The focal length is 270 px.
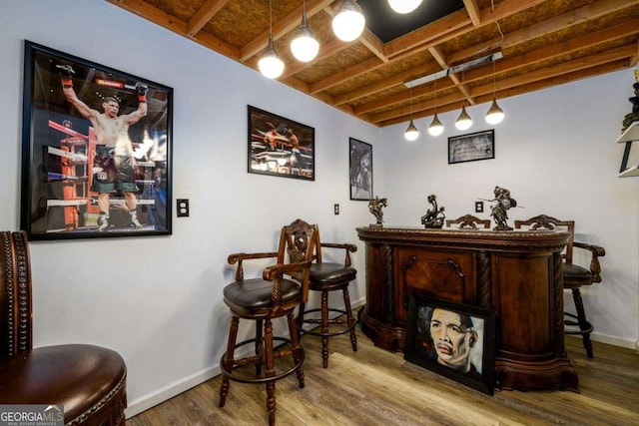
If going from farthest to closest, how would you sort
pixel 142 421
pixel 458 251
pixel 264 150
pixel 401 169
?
pixel 401 169 > pixel 264 150 > pixel 458 251 > pixel 142 421

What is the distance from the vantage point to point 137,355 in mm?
1693

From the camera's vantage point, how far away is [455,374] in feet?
6.31

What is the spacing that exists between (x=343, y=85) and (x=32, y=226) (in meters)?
2.78

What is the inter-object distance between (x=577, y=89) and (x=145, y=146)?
3.96m

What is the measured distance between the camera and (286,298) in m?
1.65

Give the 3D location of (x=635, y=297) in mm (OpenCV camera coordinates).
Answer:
(2870, 771, 2426)

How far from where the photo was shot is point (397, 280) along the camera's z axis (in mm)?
2389

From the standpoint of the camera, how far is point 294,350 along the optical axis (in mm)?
1832

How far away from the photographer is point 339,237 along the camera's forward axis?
3.34m

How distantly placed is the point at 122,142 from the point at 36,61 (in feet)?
1.64

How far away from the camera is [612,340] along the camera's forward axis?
2.49 m

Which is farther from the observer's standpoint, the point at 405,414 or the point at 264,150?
the point at 264,150

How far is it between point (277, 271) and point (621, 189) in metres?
3.25

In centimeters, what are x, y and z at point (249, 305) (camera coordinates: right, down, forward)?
(-41, 54, 154)

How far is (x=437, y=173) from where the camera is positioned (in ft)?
11.9

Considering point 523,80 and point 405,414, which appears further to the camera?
point 523,80

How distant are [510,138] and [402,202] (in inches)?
58.0

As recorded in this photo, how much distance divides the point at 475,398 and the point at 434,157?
279 centimetres

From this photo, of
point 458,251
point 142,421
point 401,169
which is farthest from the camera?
point 401,169

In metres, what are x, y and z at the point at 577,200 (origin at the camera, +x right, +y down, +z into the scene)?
(2.60, -0.13, 2.69)

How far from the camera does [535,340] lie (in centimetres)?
181
